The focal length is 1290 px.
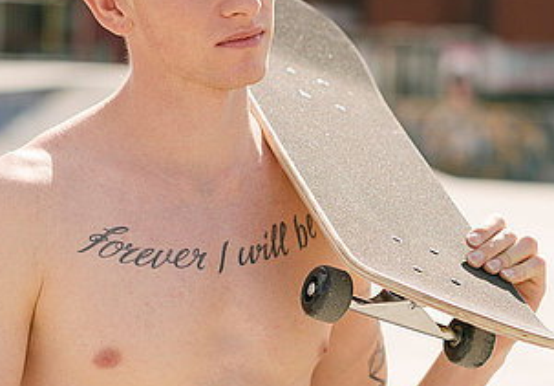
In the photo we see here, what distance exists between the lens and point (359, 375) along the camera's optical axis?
2.21 metres

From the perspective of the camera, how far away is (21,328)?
5.77ft

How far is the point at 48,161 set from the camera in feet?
5.98

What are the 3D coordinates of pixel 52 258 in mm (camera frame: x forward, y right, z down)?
(1771, -307, 90)

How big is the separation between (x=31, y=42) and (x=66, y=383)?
72.9 feet

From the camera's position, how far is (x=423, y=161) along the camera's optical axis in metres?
2.12

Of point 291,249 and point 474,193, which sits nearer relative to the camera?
point 291,249

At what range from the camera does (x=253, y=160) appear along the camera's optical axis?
2.03 meters

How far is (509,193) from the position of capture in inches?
677

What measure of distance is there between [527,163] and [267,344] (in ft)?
60.1

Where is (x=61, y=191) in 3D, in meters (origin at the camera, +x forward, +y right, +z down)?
(1.80, -0.30, 0.00)

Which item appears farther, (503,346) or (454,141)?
(454,141)

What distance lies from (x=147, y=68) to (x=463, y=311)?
1.95 ft

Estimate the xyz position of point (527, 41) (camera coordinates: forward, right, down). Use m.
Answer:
(37.87, 7.41, -4.49)

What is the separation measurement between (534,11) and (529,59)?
142 centimetres

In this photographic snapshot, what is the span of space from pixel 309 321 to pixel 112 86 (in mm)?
18414

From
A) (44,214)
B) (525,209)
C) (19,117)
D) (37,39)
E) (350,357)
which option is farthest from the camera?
(37,39)

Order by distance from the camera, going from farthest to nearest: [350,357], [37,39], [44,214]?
[37,39] → [350,357] → [44,214]

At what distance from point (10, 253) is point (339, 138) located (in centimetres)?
56

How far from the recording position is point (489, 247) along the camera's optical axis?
1891mm

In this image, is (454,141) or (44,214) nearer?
(44,214)

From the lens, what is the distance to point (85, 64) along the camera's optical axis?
23.1 m

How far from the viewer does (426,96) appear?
131 ft
